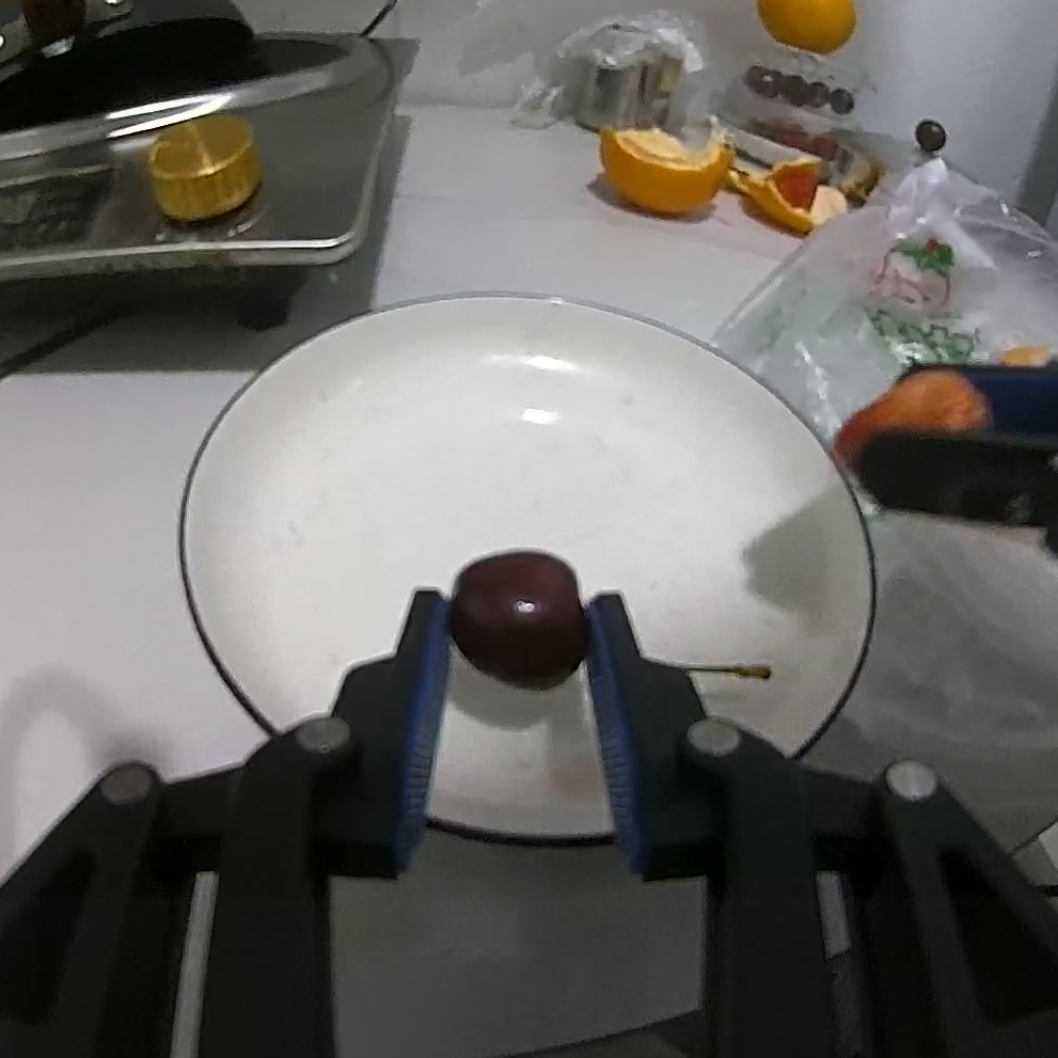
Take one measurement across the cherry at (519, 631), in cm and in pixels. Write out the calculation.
Actual size ≈ 2.6 cm
Opposite edges: (519, 550), (519, 688)
Size in the image = 688 − 550 = 138 px
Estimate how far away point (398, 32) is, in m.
0.546
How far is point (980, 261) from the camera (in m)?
0.281
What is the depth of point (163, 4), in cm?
30.1
